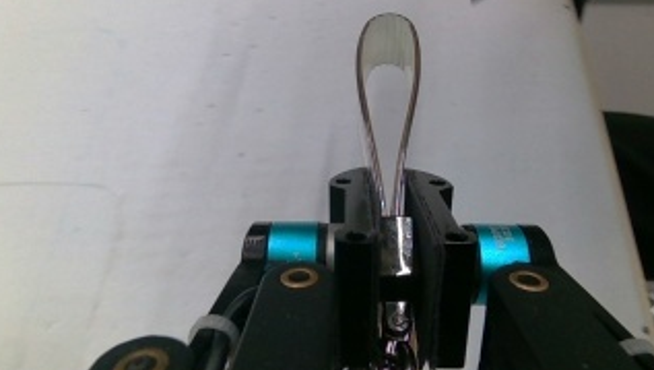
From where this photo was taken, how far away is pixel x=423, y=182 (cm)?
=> 11.8 centimetres
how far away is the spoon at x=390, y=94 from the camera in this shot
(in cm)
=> 26.9 centimetres
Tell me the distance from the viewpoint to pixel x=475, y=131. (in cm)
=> 24.9 centimetres
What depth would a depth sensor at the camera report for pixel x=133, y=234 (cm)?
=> 25.2 centimetres
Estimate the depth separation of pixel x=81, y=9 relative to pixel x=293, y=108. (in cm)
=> 7.6 centimetres
